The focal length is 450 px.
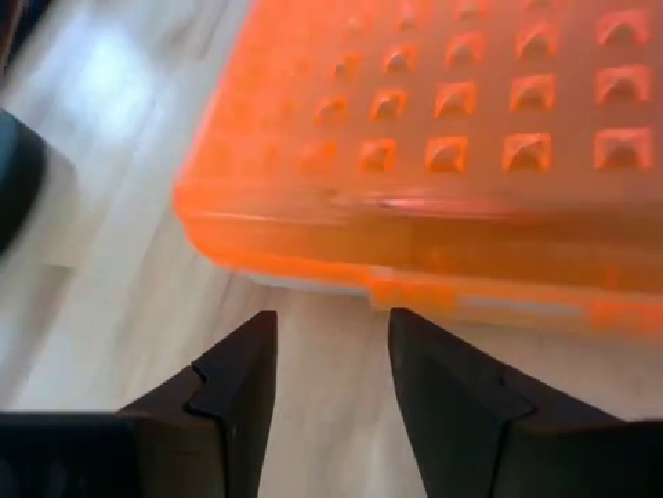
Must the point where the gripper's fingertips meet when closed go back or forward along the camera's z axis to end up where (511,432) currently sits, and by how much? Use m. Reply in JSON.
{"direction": "back", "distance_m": 0.051}

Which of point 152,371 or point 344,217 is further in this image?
point 152,371

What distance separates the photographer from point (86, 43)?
1.169 ft

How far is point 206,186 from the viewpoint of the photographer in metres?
0.13

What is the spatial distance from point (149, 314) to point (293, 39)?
5.19 inches

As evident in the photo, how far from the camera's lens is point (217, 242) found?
135 mm

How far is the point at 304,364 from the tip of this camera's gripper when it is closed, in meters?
0.06

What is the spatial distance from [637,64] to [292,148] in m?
0.08

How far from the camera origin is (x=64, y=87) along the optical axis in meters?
0.33

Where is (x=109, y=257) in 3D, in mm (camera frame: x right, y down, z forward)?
(-116, 5, 225)

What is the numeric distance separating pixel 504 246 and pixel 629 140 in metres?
0.03

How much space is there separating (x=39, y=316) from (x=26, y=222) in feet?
0.26

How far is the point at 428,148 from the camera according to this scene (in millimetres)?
110

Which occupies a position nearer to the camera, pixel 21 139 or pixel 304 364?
pixel 304 364

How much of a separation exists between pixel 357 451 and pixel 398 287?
0.201 ft

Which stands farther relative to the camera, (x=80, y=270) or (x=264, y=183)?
(x=80, y=270)

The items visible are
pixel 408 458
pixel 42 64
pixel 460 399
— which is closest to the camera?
pixel 460 399

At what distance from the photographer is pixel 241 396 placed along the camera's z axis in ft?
0.21

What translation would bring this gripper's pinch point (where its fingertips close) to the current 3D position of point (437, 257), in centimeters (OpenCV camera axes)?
(2.4, -1.8, 0.0)

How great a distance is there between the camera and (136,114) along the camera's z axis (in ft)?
0.92

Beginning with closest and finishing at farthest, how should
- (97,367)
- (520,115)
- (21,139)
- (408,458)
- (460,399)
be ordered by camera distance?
(460,399) < (520,115) < (408,458) < (97,367) < (21,139)

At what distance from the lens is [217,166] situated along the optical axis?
13.3 cm

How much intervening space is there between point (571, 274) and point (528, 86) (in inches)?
1.76

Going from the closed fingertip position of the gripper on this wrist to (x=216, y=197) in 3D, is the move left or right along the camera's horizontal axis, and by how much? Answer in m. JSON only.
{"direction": "left", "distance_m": 0.035}

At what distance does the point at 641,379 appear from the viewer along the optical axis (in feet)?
0.42

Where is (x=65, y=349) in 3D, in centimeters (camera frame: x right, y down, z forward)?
(-12.9, 4.9, 20.6)

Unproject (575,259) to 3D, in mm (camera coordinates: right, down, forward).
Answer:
(52, 2, 100)
